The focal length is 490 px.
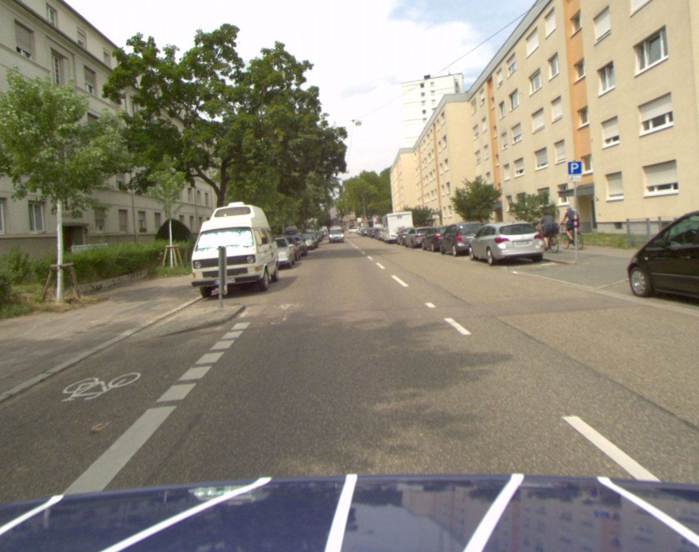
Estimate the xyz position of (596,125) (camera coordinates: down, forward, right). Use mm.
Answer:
(-8116, 25760, 13339)

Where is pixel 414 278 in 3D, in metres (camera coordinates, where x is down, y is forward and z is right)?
(0.05, 14.53, 1.93)

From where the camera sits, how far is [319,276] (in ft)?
57.4

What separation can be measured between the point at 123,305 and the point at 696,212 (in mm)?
20558

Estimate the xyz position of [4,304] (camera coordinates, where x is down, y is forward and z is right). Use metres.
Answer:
(0.66, 11.94, -8.28)

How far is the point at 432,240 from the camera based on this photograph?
28.1m

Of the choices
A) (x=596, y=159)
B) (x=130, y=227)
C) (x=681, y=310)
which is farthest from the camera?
(x=130, y=227)

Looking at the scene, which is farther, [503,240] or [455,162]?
[455,162]

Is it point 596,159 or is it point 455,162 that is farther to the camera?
point 455,162

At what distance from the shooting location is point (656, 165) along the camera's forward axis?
831 inches

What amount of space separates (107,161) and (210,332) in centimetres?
679

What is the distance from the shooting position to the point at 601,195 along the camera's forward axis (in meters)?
26.2

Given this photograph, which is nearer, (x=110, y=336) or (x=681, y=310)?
(x=681, y=310)

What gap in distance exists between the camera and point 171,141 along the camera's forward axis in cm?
2698

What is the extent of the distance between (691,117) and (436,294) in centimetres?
1462

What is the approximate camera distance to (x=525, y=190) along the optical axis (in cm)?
3853

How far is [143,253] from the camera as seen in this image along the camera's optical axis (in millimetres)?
20123

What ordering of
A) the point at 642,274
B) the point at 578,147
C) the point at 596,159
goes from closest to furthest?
the point at 642,274
the point at 596,159
the point at 578,147

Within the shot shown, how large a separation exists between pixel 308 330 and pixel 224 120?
19332 mm

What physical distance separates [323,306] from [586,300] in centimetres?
527

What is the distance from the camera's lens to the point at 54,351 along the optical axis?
27.3 ft

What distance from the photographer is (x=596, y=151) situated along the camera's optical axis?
2606cm

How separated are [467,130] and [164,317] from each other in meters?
49.7
